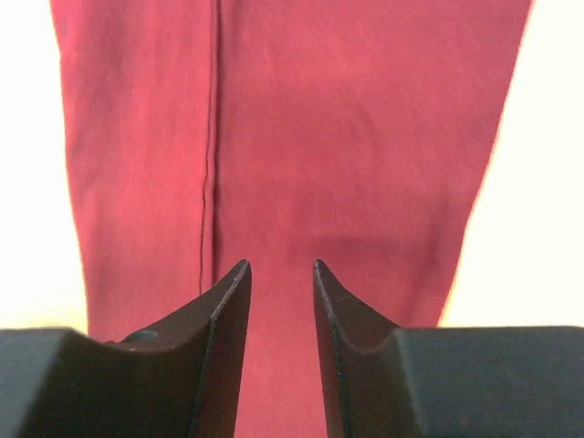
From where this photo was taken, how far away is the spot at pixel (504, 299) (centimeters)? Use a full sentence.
By my estimate, the spot at pixel (504, 299) is 17 cm from the camera.
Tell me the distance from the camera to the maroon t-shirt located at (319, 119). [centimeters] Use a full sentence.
Measured from the camera, the maroon t-shirt located at (319, 119) is 17 cm away.
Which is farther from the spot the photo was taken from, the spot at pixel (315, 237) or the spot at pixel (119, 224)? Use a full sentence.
Looking at the spot at pixel (315, 237) and the spot at pixel (119, 224), the one further back is the spot at pixel (119, 224).
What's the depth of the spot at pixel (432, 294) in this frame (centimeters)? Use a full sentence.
The spot at pixel (432, 294) appears at a camera distance of 18 cm.
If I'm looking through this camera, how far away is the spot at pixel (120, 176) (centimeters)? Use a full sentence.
The picture puts the spot at pixel (120, 176) at a depth of 21 cm.
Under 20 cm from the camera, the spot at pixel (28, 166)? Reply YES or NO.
NO.
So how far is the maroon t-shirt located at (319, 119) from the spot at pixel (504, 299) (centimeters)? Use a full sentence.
The straight-line distance between the maroon t-shirt located at (319, 119) and the spot at pixel (504, 299) is 12 cm.
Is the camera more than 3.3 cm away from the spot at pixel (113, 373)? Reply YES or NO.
YES.
